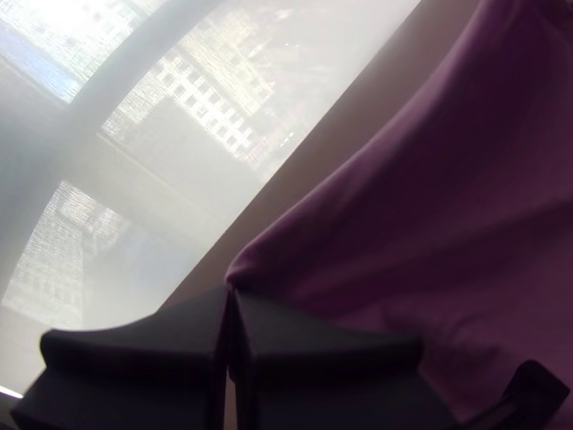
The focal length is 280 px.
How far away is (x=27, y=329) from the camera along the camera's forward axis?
0.278 meters

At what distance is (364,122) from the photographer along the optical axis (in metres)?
0.234

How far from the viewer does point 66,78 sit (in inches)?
8.91

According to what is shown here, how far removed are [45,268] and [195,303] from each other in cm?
37.5

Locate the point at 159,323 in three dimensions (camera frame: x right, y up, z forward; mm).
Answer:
(-27, -24, 54)

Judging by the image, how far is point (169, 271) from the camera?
0.393 metres

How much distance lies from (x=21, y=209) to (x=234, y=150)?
31.3 cm

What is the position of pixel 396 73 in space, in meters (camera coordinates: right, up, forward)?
(0.119, 0.141, 0.242)

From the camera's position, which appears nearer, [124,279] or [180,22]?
[180,22]

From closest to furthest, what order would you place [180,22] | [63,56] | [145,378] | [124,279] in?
[145,378] < [63,56] < [180,22] < [124,279]

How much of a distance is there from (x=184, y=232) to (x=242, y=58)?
0.267m

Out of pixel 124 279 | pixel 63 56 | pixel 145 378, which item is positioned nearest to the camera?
pixel 145 378

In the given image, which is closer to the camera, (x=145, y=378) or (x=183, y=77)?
(x=145, y=378)

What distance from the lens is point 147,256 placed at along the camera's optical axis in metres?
0.367

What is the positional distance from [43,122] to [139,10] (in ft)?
0.620

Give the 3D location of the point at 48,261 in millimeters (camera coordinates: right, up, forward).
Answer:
(-327, -67, 280)

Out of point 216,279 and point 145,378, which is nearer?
point 145,378

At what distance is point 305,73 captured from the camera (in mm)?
388

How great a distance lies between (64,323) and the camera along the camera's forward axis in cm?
31.8

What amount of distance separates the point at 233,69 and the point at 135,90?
0.136m

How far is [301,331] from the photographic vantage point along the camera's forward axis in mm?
54

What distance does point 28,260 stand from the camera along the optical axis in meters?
0.259

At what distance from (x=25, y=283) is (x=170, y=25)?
0.426 metres
